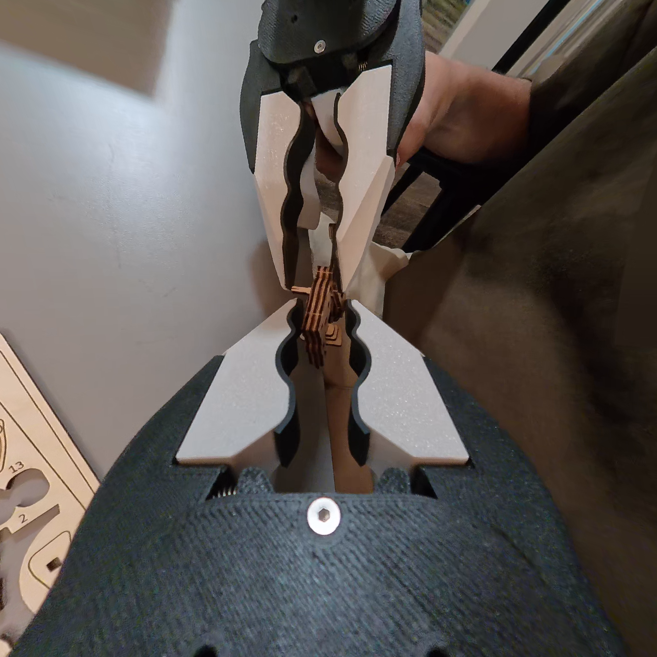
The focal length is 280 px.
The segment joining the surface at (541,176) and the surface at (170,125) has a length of 277 mm.
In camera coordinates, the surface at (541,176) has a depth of 217 mm.
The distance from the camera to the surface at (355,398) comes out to 79 mm.
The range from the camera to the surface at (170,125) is 189 mm.
